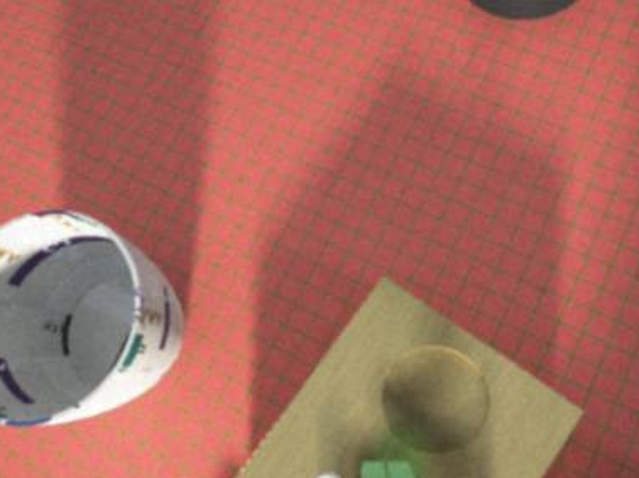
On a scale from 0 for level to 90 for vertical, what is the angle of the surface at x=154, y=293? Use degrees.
~86 degrees
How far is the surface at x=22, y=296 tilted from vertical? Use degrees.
~10 degrees
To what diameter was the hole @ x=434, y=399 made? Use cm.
~4.7 centimetres
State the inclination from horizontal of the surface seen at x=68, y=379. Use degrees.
~72 degrees
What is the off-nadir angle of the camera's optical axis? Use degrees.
~20 degrees
